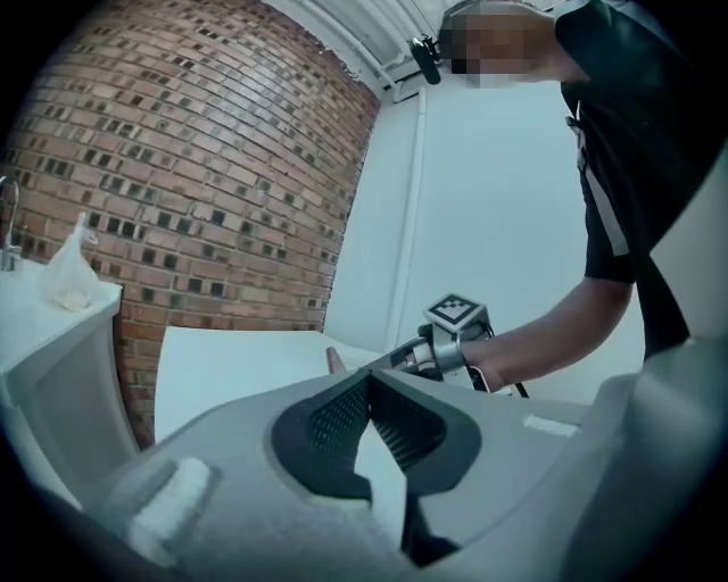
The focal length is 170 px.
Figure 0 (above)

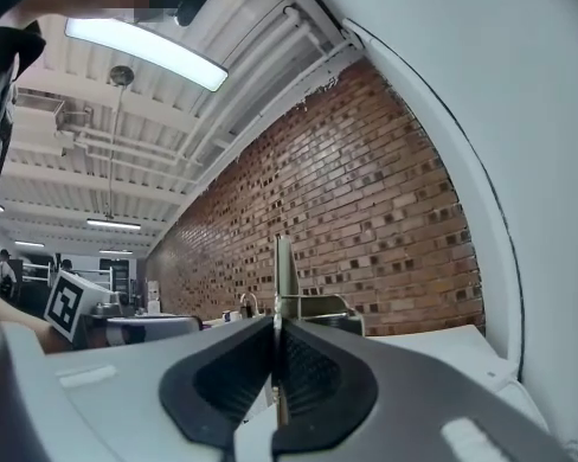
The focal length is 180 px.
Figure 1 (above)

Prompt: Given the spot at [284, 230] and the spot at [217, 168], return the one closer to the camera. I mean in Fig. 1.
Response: It's the spot at [284, 230].

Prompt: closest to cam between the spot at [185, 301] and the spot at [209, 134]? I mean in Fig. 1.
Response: The nearer one is the spot at [209, 134].

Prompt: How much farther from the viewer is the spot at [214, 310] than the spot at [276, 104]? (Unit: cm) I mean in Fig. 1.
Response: Looks like 49 centimetres.

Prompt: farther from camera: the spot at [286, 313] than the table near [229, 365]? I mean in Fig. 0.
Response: yes

